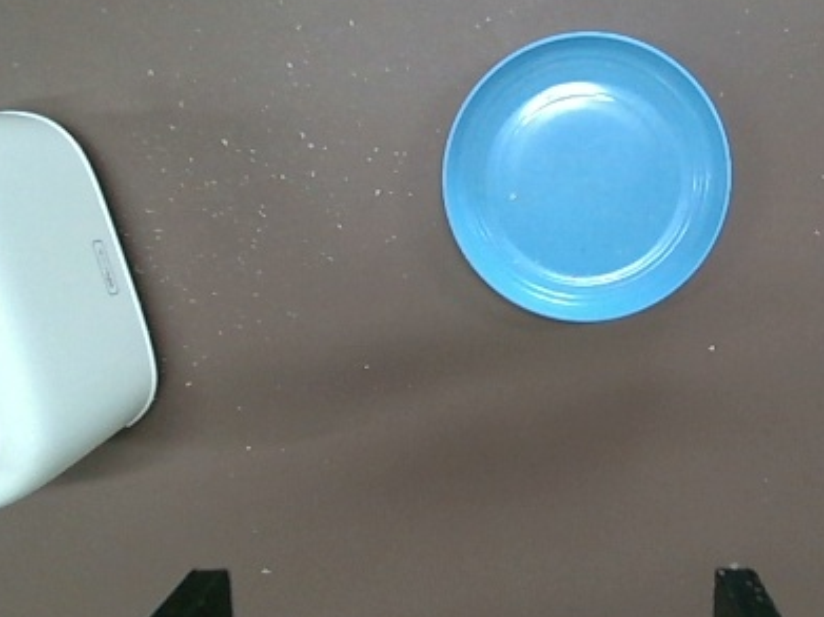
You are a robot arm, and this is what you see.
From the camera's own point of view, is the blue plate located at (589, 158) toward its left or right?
right

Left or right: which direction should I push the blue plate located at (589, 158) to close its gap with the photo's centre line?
left

